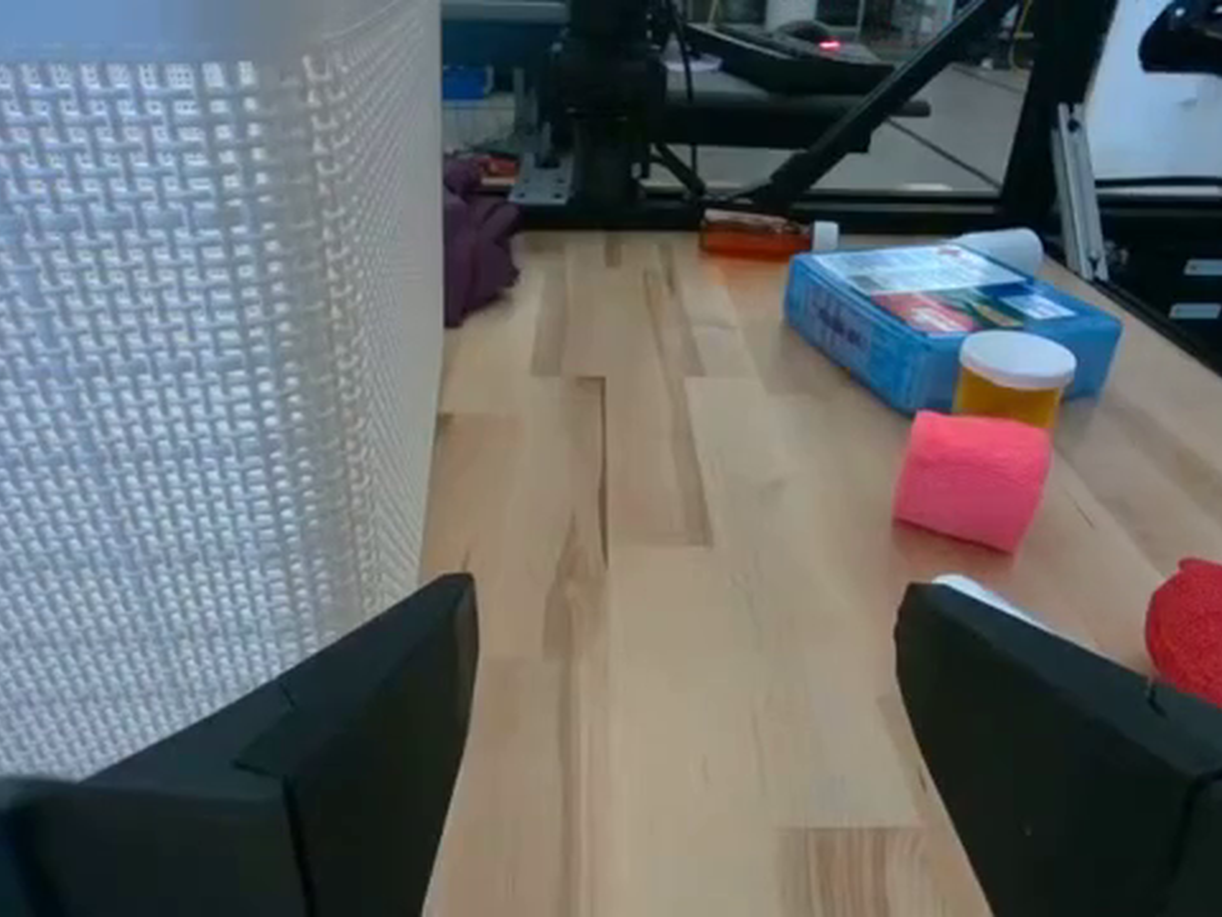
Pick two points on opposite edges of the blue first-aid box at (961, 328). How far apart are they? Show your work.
True size: about 18.2 cm
Edge pixels: (793, 328), (1121, 328)
Size in pixels = 1121 - 793 = 328 px
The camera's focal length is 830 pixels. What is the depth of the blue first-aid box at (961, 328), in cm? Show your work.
Depth = focal length * true size / size in pixels = 830 * 18.2 / 328 = 46.1 cm
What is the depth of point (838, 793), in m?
0.251
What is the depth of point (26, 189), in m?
0.138
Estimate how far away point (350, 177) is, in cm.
16.2
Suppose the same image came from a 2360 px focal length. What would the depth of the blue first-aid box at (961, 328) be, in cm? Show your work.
Depth = focal length * true size / size in pixels = 2360 * 18.2 / 328 = 131.0 cm
